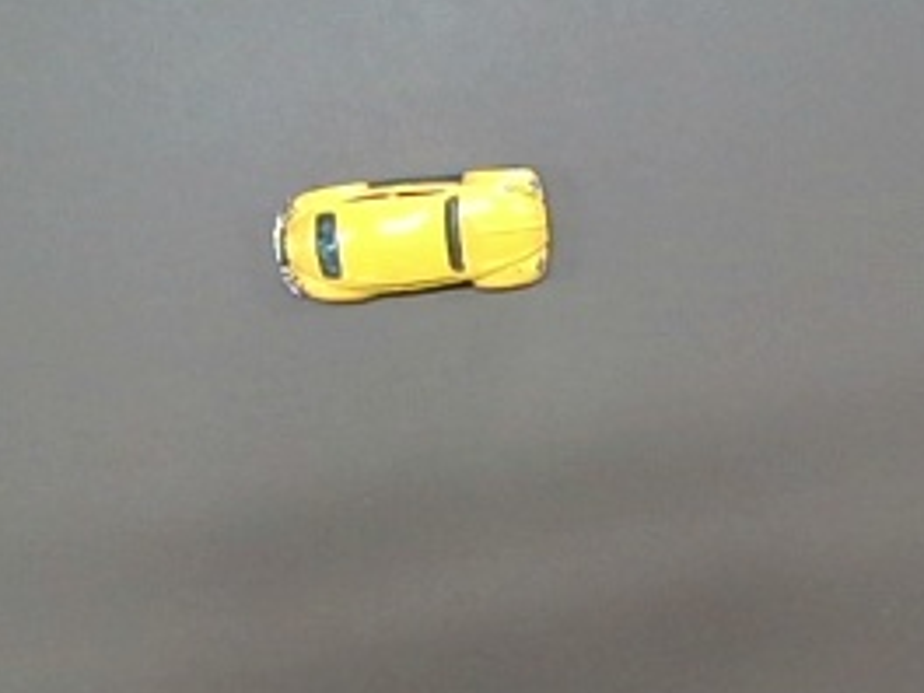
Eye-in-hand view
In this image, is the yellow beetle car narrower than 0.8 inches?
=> No
